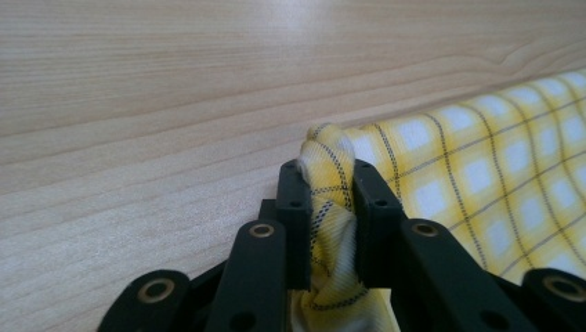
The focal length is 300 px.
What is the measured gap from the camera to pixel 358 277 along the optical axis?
8.2 cm

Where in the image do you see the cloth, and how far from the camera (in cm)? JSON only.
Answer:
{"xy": [484, 159], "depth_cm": 14.5}

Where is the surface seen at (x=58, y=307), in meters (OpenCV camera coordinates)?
(-0.073, 0.044, 0.092)

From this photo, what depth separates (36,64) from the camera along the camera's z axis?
0.395 feet

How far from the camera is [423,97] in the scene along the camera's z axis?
0.180 m

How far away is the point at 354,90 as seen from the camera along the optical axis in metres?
0.165

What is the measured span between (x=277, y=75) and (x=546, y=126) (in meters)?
0.161

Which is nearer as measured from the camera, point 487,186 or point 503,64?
point 487,186

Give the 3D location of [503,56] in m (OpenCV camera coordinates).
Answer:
(0.158, -0.083, 0.224)

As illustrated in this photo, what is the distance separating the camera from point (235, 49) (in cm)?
15.3

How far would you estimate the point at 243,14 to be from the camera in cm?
16.4

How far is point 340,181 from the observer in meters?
0.091

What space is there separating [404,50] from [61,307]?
211 millimetres

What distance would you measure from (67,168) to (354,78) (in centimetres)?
14.1

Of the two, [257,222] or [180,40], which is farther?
[180,40]

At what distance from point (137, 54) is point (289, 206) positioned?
0.110 metres

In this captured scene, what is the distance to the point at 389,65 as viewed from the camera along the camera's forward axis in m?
0.182

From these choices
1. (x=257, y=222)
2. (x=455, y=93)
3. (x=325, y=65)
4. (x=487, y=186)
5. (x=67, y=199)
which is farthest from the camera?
(x=455, y=93)
